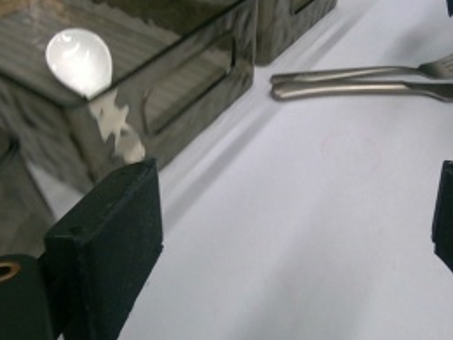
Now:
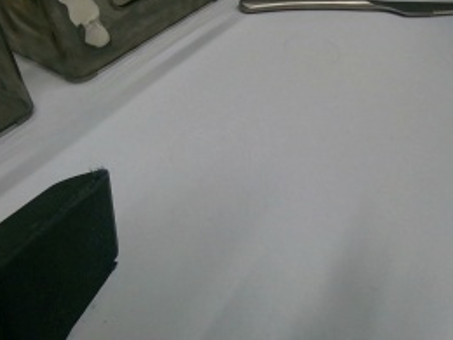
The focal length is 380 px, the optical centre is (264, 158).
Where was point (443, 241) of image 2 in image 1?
out of view
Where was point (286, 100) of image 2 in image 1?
[326, 222]
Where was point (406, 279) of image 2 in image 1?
out of view
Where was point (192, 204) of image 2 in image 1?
out of view
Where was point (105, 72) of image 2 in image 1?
hidden
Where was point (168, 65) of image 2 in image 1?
[203, 180]
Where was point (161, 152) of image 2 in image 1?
[201, 300]
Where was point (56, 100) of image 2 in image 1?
hidden
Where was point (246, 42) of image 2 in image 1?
[281, 145]
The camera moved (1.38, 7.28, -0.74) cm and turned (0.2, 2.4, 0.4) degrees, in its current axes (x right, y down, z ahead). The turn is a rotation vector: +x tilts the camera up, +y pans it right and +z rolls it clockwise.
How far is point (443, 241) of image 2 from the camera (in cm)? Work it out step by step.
Match in image 1: out of view, so can't triangulate
Depth by eye ≈ 17.2 cm
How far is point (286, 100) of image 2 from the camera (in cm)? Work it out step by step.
Match in image 1: (326, 222)
Lens distortion: small
Without the rotation = (326, 222) rotated by (-0.2, -2.4, -0.4) degrees = (310, 223)
Disparity in y = 223 - 100 = 123 px
Pixels from centre = 223 - 158 = 65 px
Depth = (focal length · move down - pixels from centre · move ahead) / disparity = (380 · 7.28 - 65 · (-0.74)) / 123 = (2766.4 - (-48.1)) / 123 = 2814.5 / 123 = 22.9 cm
